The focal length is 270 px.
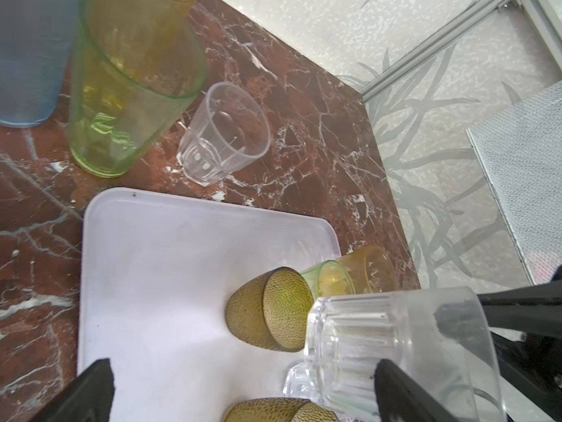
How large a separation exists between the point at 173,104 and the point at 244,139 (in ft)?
0.550

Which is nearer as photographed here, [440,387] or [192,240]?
[440,387]

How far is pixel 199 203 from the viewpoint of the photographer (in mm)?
313

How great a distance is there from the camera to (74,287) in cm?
20.7

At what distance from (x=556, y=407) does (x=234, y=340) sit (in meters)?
0.243

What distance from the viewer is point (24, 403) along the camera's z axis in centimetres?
16.5

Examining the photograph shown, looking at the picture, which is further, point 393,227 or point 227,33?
point 393,227

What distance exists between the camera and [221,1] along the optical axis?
1.636 ft

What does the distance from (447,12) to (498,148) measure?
34.6cm

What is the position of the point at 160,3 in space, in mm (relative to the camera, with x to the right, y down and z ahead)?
(-87, -139, 191)

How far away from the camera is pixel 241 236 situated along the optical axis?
1.156 feet

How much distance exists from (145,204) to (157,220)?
0.019 metres

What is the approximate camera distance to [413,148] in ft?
2.664

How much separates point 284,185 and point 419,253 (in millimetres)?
501

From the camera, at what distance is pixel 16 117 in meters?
0.202

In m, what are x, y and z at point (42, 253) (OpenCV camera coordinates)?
(-0.195, 0.032, 0.199)

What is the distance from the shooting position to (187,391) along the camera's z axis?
0.244 m

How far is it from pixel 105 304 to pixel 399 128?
837mm

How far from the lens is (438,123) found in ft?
2.551

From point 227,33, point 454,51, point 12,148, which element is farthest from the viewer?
point 454,51

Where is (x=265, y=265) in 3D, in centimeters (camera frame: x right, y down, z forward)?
(-2.4, 6.9, 36.6)

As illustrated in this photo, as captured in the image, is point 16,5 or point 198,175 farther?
point 198,175

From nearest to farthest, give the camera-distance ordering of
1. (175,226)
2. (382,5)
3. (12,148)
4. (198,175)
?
(12,148), (175,226), (198,175), (382,5)
